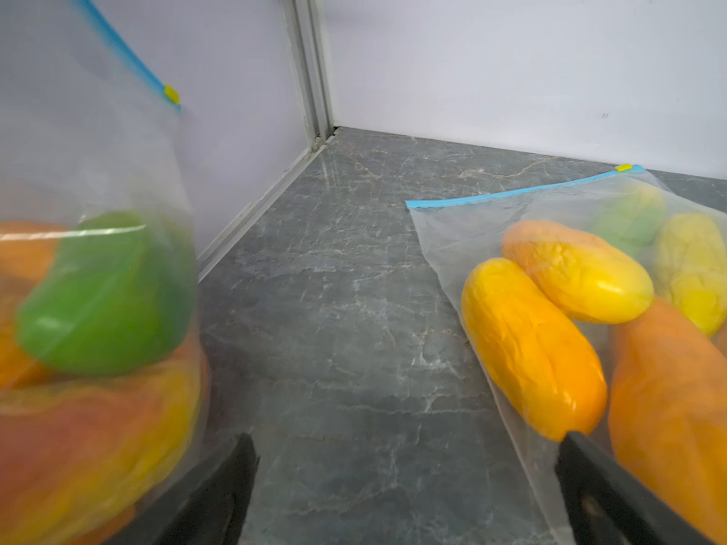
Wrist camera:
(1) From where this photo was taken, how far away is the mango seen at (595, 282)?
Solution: About 18.4 cm.
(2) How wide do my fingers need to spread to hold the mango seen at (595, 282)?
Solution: About 4.9 cm.
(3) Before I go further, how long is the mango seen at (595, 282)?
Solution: About 10.6 cm.
